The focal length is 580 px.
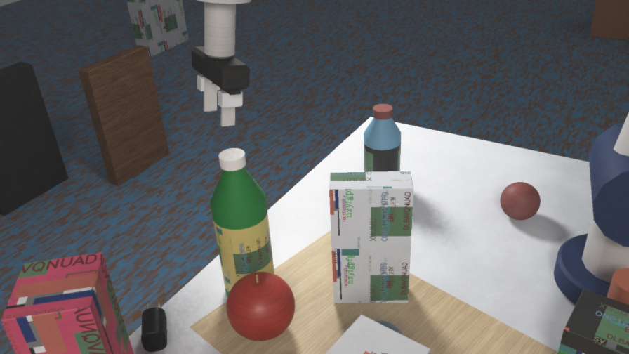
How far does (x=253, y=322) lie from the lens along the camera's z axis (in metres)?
0.64

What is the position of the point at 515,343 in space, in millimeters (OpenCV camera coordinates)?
(232, 192, 663)

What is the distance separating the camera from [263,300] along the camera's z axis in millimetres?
646

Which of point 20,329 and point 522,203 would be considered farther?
point 522,203

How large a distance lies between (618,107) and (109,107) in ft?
7.06

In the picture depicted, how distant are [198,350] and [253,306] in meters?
0.10

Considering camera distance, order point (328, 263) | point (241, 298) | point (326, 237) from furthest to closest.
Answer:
point (326, 237) → point (328, 263) → point (241, 298)

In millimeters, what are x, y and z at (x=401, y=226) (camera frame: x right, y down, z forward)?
(100, 57, 663)

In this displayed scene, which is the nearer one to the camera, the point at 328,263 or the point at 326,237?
the point at 328,263

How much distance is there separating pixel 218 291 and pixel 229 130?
184.0 centimetres

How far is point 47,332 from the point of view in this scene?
1.476 ft

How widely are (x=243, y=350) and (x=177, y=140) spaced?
1.92 m

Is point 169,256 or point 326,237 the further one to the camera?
point 169,256

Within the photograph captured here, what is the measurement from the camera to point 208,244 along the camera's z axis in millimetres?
1863

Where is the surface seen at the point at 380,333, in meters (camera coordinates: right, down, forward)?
(0.060, 0.141, 0.521)

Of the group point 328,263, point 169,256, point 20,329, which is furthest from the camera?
point 169,256

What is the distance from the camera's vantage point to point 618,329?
58.1 cm

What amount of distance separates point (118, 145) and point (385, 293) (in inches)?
65.57

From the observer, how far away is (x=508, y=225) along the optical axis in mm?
852

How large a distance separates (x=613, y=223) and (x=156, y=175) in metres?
1.88

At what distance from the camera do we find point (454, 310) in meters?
0.71

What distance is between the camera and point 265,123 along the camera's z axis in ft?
8.52

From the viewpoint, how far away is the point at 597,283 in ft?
2.27
